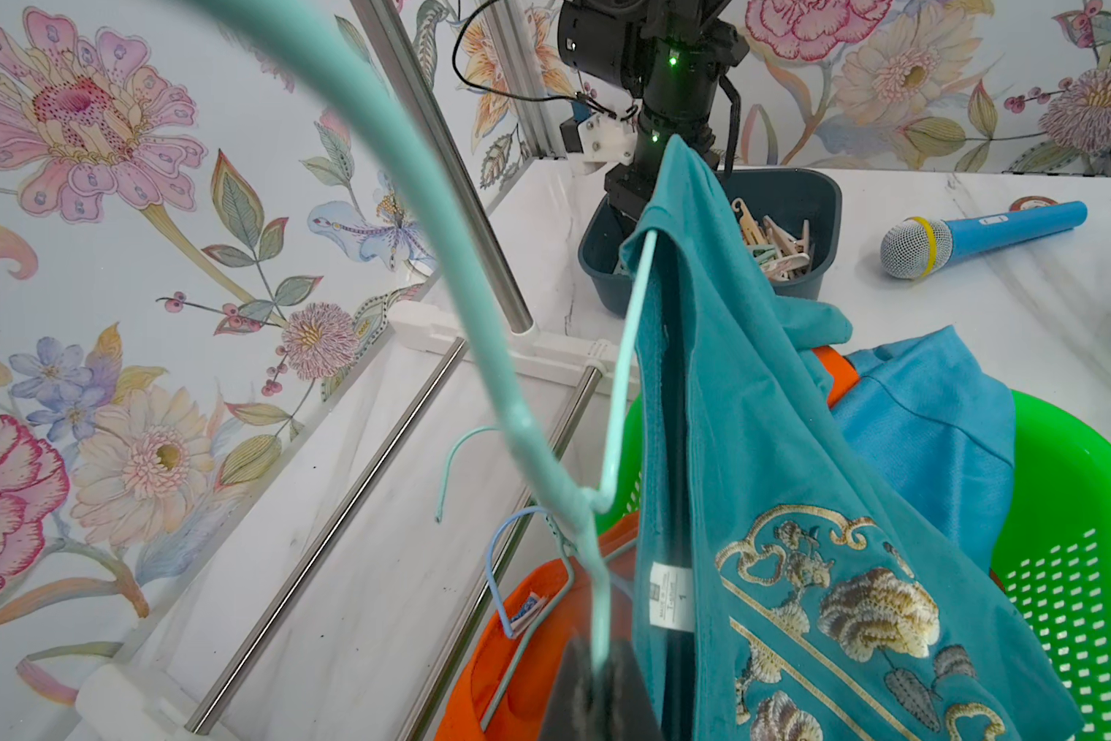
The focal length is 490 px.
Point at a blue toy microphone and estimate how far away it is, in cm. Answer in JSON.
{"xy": [924, 244], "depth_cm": 42.8}
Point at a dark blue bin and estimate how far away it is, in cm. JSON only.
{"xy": [792, 195], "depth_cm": 50.3}
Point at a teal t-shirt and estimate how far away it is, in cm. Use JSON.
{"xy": [880, 709], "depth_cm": 19.4}
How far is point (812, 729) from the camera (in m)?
0.200
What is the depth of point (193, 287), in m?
0.465
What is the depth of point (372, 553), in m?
0.427
